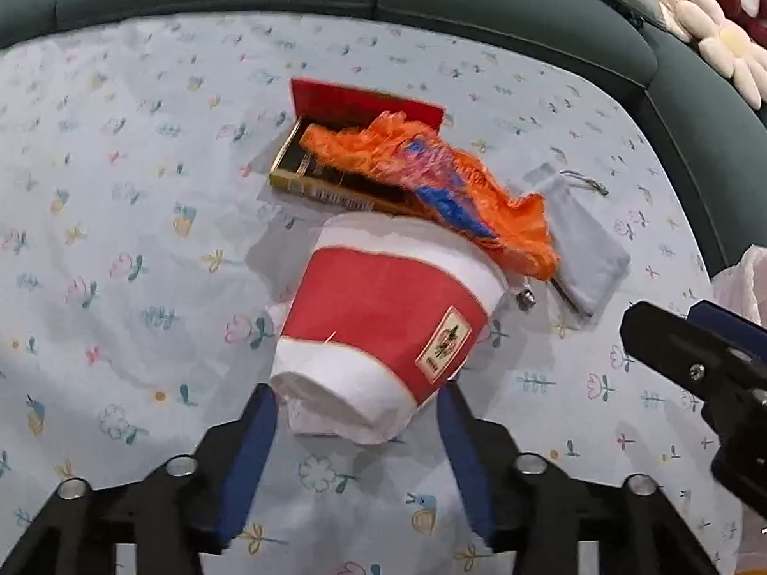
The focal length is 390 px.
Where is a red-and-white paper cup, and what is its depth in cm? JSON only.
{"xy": [394, 300], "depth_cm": 14.4}
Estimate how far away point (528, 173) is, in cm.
23.5
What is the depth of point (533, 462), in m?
0.076
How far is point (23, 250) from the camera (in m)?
0.179
